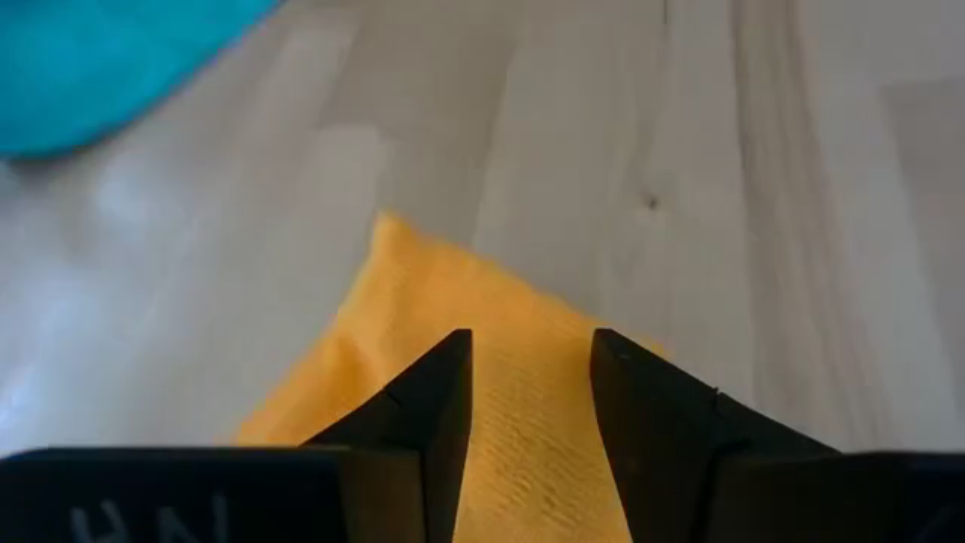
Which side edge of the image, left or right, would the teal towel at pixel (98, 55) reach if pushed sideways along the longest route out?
Right.
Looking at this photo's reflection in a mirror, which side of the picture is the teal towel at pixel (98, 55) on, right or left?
Right.
